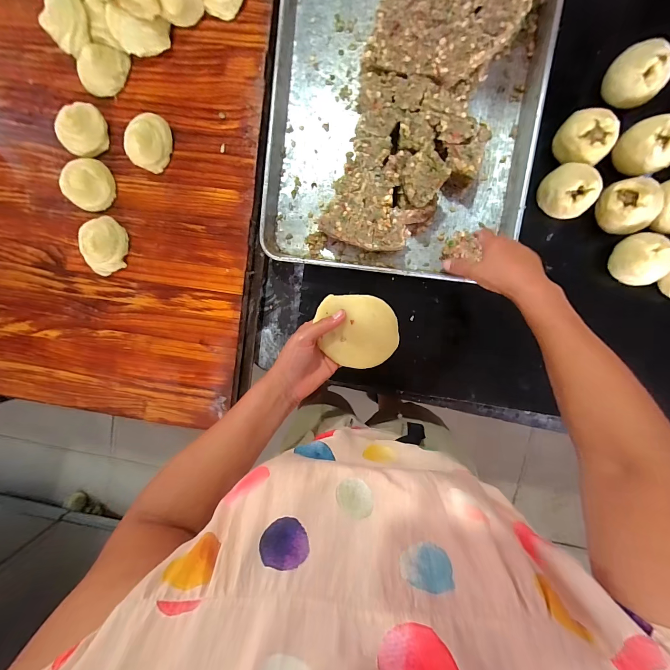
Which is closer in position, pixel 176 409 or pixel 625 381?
pixel 625 381

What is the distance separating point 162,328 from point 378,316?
1.310ft

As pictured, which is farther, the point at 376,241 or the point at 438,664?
the point at 376,241

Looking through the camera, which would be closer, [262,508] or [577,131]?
[262,508]

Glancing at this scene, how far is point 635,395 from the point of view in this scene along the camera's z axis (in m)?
0.276

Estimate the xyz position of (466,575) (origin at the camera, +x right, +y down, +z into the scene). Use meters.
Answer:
(0.085, 0.157, 0.202)

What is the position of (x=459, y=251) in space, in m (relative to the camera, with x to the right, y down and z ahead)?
(0.190, -0.127, 0.473)

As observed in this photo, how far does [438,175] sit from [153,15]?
0.491 metres

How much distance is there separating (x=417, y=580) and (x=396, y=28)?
0.649m

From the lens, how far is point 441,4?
1.429ft

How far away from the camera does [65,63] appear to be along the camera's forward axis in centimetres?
50.5

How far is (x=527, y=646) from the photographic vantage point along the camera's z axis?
0.161 m

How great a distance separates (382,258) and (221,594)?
1.544 ft

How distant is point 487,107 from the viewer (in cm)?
50.0

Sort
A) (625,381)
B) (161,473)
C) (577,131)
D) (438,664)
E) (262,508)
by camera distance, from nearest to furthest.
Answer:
1. (438,664)
2. (262,508)
3. (625,381)
4. (161,473)
5. (577,131)

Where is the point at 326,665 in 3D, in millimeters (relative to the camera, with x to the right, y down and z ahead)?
(-5, 177, 166)

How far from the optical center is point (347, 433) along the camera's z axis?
405mm

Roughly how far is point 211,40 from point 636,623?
787 millimetres

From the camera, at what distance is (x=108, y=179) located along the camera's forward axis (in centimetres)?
51.5

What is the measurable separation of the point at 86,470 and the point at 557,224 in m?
2.011

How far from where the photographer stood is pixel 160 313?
0.548 metres

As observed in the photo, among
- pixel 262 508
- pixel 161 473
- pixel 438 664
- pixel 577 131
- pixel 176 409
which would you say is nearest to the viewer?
pixel 438 664

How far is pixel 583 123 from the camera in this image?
17.59 inches
